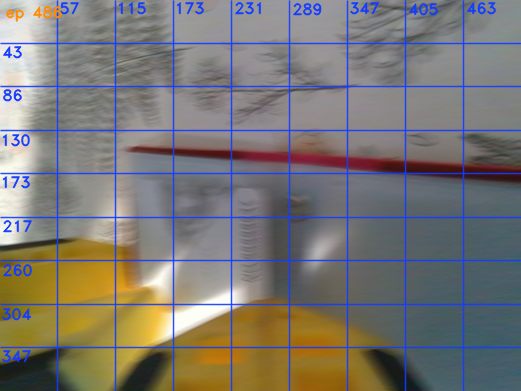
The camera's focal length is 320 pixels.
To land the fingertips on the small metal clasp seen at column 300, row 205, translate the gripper 0.9 centimetres right, 3.1 centimetres up and 1.1 centimetres forward.
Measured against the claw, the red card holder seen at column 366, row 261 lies right.
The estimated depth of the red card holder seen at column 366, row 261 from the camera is 8.2 centimetres.
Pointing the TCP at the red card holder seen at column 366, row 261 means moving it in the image up.
